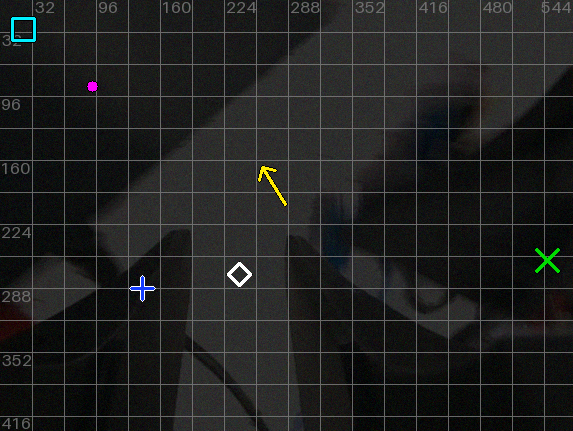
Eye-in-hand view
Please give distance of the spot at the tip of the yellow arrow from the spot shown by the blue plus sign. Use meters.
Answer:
About 0.102 meters.
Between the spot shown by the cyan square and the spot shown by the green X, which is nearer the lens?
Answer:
The spot shown by the cyan square.
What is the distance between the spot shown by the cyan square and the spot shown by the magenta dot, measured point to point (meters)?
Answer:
About 0.018 meters.
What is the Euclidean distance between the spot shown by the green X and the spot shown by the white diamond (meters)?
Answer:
About 0.120 meters.
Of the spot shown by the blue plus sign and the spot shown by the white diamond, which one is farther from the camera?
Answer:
The spot shown by the white diamond.
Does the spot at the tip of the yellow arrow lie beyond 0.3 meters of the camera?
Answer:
No.
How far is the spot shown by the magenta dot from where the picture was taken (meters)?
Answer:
About 0.103 meters.
